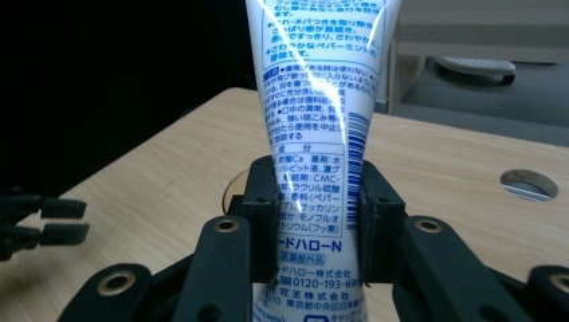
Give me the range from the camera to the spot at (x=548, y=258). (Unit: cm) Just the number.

25.3

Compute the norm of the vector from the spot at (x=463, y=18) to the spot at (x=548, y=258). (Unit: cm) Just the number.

119.2

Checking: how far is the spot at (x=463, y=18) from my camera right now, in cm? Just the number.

113.5

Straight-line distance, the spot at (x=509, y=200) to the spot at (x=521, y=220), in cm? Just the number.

2.7

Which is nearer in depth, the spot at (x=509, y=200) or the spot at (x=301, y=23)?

spot at (x=301, y=23)

